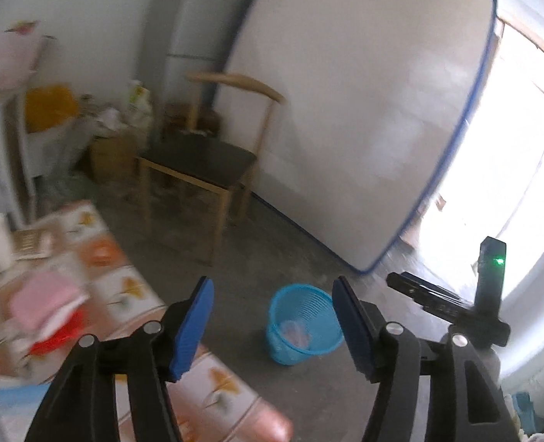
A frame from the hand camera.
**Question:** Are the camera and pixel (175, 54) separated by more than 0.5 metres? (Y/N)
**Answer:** Y

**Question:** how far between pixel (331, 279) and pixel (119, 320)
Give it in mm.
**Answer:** 1019

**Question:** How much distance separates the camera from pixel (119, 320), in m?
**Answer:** 0.254

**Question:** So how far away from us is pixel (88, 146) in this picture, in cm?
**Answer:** 96.4

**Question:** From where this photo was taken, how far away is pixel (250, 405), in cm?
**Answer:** 23.6

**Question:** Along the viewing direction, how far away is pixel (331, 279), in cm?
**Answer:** 112.6

